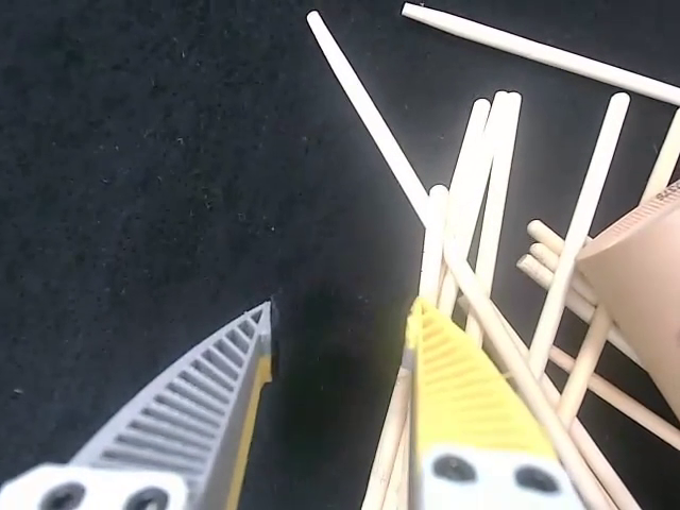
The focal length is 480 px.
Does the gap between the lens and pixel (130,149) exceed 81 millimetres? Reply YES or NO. YES
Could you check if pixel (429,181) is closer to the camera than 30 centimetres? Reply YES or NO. YES
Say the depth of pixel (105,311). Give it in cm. Roughly 14.5 centimetres
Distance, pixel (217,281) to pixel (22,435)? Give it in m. Roughly 0.068 metres
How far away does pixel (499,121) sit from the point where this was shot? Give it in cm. Roughly 16.8 centimetres
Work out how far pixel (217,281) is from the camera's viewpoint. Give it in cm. Roughly 15.0 centimetres
